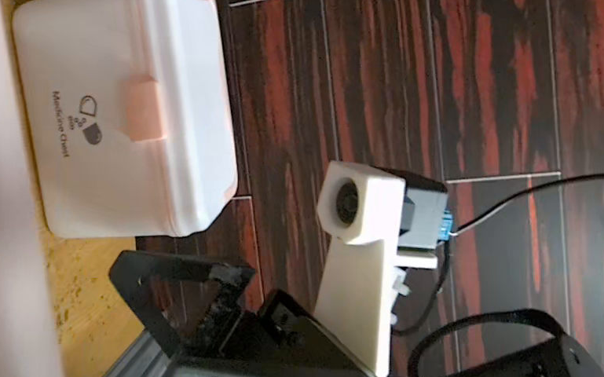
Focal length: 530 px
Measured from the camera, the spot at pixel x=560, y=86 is 0.62 meters away.
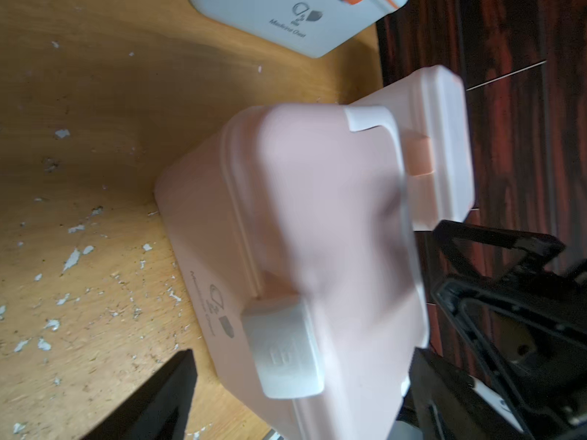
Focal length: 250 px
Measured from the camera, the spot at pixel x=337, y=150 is 0.14 meters away.
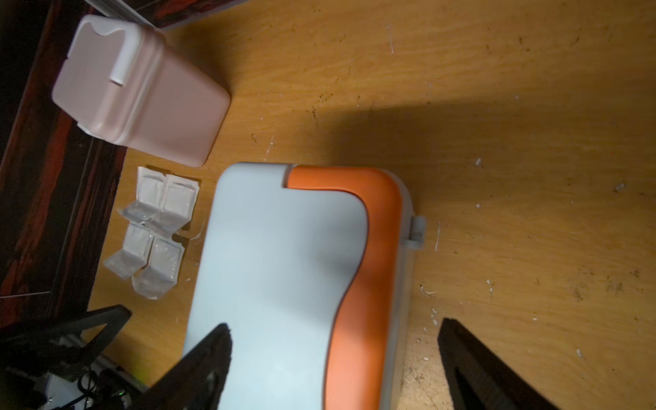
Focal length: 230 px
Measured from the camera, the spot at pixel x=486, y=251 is 0.23 meters away.
